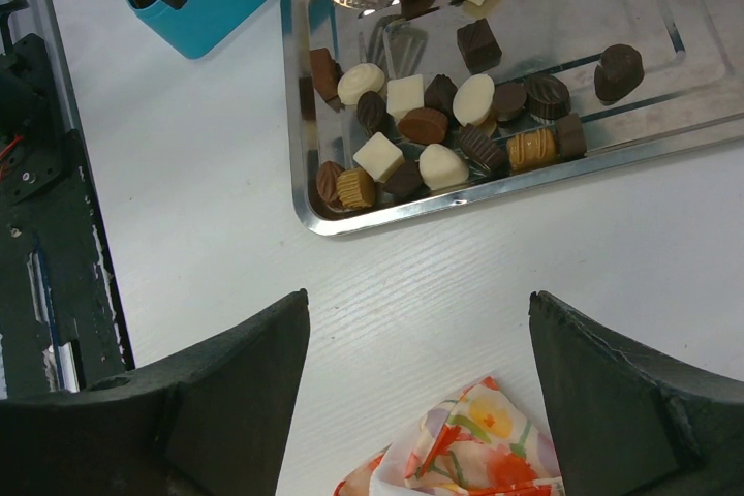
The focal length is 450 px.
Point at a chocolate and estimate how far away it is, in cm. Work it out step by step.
Location: (620, 67)
Endpoints: (602, 58), (632, 89)
Size in the image = sqrt((632 - 602)**2 + (89 - 58)**2) = 43 px
Actual size ~ 2.8 cm
Distance = focal length * actual size / size in the image = 450 * 2.8 / 43 = 29.3 cm
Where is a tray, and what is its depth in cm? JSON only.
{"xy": [736, 66], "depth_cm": 28.1}
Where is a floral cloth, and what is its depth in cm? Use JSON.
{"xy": [484, 455], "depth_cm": 25.3}
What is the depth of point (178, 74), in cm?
41.9
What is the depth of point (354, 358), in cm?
30.2
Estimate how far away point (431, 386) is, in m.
0.284
